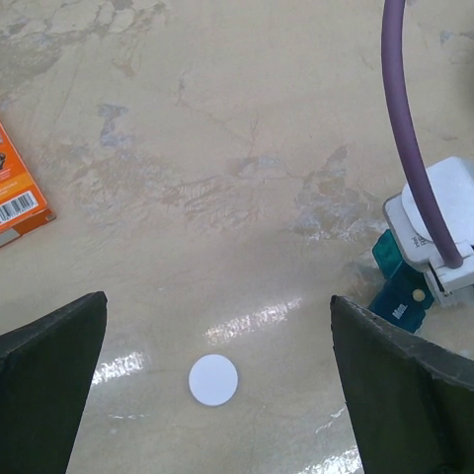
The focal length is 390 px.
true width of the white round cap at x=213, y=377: 3.9 cm.
